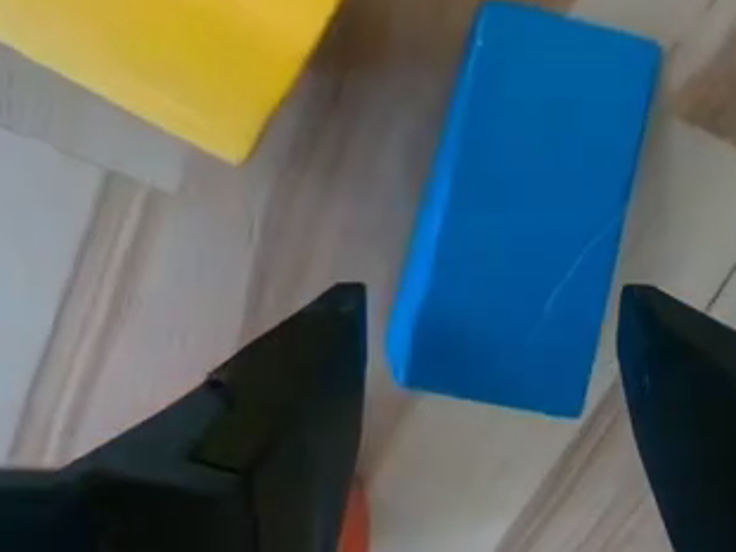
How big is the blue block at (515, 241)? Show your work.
Actual span ≈ 5.7 cm
Endpoints: (478, 398), (568, 20)
Span in pixels = √((568 - 478)² + (398 - 20)²) = 389 px
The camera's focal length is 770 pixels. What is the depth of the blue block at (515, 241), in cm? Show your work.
Depth = focal length · actual span / span in pixels = 770 · 5.7 / 389 = 11.3 cm
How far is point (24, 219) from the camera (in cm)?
12.7
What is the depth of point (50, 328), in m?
0.136
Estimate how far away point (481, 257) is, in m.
0.111
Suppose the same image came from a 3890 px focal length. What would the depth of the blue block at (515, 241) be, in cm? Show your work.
Depth = focal length · actual span / span in pixels = 3890 · 5.7 / 389 = 57.0 cm
